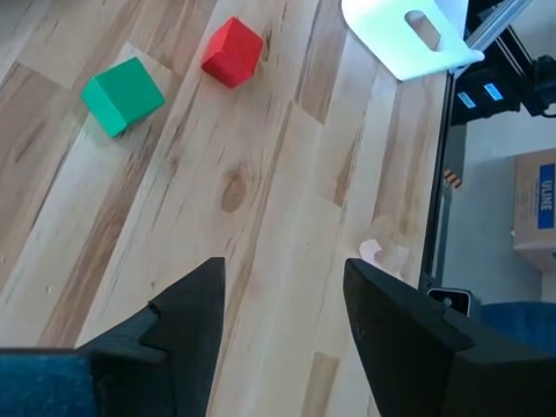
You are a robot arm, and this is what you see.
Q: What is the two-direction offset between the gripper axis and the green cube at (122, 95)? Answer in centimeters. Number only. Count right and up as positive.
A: (-8.5, 4.5)
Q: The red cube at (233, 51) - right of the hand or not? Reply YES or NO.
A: NO
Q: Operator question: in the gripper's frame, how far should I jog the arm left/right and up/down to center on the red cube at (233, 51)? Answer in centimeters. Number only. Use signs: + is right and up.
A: (-2.7, 7.1)
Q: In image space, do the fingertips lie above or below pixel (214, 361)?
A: above
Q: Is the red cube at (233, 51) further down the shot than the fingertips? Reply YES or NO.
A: NO
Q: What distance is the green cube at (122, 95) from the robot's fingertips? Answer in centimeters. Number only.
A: 15.4
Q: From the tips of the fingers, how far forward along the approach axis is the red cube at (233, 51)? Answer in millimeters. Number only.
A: 182
